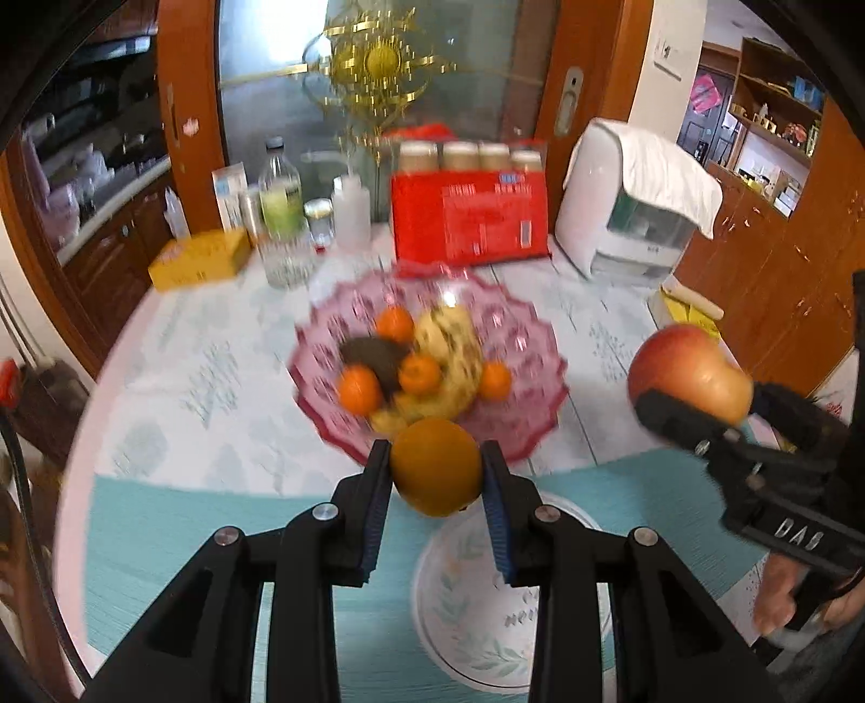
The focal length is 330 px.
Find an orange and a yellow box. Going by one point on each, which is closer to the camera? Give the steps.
Orange: at (358, 389), depth: about 28.8 cm
Yellow box: at (205, 257), depth: about 43.3 cm
Compare the depths: 28.8 < 43.3
Closer to the camera: orange
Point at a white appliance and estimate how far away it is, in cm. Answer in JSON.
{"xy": [638, 196], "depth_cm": 37.4}
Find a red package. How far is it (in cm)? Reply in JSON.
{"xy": [458, 218], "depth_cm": 44.8}
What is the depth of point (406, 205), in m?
0.419
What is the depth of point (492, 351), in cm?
38.7
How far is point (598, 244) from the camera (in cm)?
47.9
